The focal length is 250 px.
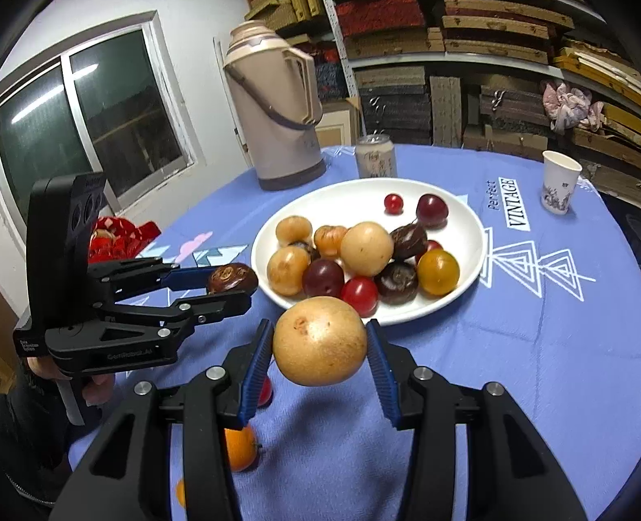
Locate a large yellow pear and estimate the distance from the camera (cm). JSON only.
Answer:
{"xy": [320, 340], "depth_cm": 9.7}

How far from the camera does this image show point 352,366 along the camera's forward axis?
0.100 m

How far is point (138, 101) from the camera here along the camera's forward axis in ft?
3.054

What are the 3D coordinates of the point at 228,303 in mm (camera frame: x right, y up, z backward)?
(-61, -29, -158)

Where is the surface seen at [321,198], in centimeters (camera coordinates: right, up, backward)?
(0.2, 9.1, -36.0)

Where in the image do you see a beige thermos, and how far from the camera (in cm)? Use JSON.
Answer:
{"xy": [277, 105], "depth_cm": 39.9}

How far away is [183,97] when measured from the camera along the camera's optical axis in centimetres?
104.3

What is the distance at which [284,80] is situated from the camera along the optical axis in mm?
381

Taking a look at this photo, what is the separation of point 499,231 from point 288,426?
12.40 inches

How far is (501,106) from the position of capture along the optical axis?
0.781m

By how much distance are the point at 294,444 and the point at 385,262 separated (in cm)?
15.6

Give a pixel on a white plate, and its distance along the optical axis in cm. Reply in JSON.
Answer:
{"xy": [469, 236], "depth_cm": 23.7}

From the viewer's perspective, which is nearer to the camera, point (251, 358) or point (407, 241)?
point (251, 358)

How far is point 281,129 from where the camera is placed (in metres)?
0.425

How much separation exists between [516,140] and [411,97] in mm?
583

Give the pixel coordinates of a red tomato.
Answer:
(265,391)

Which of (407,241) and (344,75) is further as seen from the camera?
(344,75)

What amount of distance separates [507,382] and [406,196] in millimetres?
270

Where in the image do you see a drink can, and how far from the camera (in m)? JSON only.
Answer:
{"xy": [375, 156], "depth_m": 0.349}

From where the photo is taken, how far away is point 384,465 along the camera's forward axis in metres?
0.118

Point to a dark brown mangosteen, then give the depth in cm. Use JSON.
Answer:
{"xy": [231, 278], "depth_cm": 17.2}

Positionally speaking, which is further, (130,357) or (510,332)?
(510,332)

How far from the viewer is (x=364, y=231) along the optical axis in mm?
197
